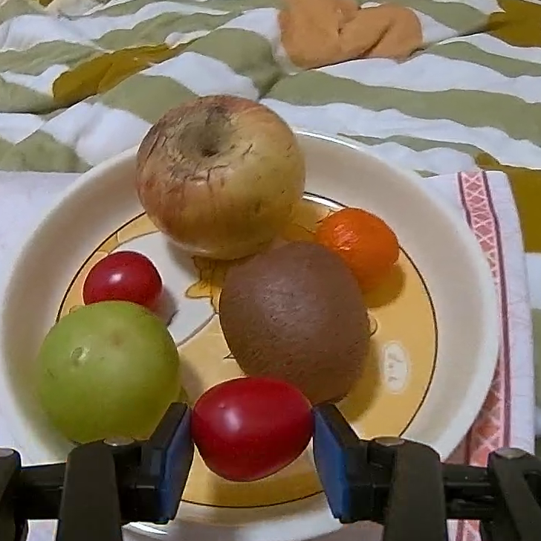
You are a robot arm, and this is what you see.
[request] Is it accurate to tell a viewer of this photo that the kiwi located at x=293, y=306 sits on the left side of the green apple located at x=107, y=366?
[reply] no
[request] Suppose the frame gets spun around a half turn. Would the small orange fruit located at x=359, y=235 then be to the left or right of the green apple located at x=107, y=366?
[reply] left
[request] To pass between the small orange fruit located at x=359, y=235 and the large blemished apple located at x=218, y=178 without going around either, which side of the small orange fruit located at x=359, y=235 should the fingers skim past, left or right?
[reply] left
